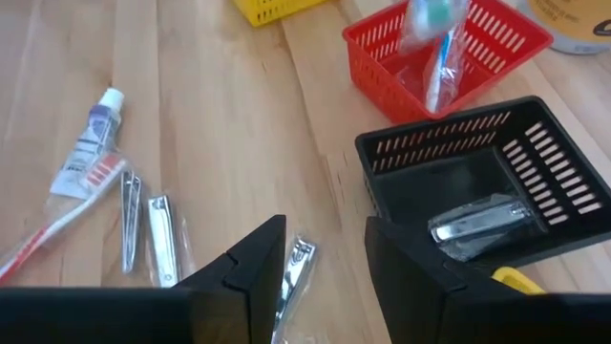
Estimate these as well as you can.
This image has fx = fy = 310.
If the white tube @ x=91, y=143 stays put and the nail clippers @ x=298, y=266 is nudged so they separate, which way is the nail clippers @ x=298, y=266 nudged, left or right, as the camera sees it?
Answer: right
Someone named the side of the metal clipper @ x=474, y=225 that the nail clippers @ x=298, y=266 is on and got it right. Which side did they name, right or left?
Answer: left
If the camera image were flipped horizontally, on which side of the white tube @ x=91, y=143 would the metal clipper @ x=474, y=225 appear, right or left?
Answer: left
